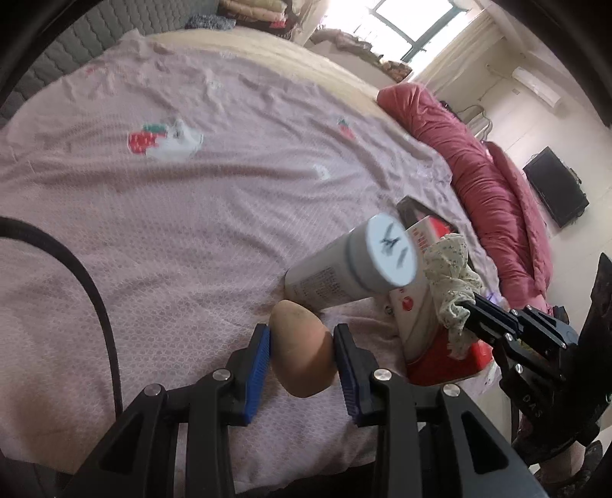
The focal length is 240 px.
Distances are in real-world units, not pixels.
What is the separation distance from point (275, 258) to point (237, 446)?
0.159 metres

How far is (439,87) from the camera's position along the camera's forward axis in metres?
2.064

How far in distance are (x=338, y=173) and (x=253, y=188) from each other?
0.548 feet

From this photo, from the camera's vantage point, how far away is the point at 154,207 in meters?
0.163

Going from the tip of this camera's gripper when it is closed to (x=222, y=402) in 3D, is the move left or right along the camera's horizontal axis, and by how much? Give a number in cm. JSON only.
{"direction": "left", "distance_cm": 2.8}

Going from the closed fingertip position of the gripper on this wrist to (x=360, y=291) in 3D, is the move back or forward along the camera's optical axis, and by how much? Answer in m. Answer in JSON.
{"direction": "forward", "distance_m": 0.020}

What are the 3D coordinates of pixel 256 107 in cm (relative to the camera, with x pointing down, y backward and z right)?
(-27.7, -33.3, -8.0)

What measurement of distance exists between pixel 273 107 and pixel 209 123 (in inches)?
6.13

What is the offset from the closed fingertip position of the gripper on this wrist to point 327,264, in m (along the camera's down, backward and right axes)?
(-0.037, -0.028, 0.017)

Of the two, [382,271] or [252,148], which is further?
[252,148]

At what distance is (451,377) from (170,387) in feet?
0.793

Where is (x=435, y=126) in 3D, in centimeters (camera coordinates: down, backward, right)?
(-68.6, -85.5, 64.3)

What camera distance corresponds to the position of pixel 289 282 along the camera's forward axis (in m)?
0.201

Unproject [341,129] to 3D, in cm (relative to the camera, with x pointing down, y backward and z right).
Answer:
(-30.1, -44.6, 8.5)

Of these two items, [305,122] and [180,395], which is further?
[305,122]

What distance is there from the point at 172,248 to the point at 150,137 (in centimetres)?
15.0

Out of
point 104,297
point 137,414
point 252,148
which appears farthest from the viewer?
point 252,148

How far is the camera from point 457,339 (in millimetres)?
157

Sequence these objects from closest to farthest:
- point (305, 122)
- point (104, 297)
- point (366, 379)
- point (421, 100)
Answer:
point (366, 379), point (104, 297), point (305, 122), point (421, 100)

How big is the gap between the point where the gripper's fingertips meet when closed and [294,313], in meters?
0.011

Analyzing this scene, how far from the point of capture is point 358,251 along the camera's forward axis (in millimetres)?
136

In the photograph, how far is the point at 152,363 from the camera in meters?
0.117

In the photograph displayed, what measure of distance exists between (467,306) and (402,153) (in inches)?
24.44

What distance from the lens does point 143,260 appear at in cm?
14.4

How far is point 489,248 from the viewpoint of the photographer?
66.3 cm

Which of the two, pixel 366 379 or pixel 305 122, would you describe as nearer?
pixel 366 379

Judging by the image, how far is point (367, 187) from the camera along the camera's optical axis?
1.210 feet
